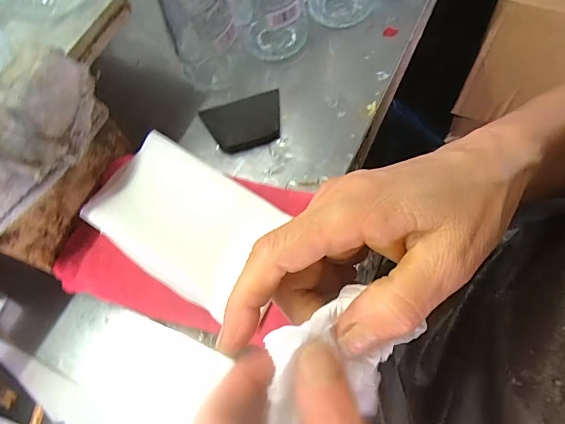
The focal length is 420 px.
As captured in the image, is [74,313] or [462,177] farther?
[74,313]

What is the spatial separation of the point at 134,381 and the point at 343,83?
12.39 inches

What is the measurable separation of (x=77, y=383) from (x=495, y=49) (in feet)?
2.026

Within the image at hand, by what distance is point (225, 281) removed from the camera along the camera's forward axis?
28.4cm

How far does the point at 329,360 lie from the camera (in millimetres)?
151

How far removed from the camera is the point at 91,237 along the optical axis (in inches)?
11.73

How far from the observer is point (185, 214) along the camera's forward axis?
302 mm

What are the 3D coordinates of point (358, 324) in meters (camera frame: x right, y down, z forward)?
(0.029, 0.042, 0.157)

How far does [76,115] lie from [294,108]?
0.632ft

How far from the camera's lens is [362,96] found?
391mm

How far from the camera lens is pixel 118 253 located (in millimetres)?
291

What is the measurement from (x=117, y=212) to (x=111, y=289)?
0.054m

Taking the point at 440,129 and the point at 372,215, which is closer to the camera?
the point at 372,215

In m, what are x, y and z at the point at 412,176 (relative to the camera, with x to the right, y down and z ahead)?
(0.052, -0.014, 0.167)

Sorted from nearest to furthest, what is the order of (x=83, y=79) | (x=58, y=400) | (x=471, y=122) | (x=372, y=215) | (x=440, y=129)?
1. (x=372, y=215)
2. (x=83, y=79)
3. (x=58, y=400)
4. (x=471, y=122)
5. (x=440, y=129)

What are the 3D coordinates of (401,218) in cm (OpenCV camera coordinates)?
(4.6, 0.2, 16.0)

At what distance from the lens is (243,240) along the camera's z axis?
29.5cm

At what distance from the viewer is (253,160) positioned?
379 mm

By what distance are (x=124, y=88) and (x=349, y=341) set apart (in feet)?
1.466

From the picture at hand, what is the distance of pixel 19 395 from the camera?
1.039 feet

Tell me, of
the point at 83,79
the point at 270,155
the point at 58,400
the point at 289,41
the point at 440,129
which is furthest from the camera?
the point at 440,129

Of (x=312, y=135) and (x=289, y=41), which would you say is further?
(x=289, y=41)

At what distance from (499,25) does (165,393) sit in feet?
1.895
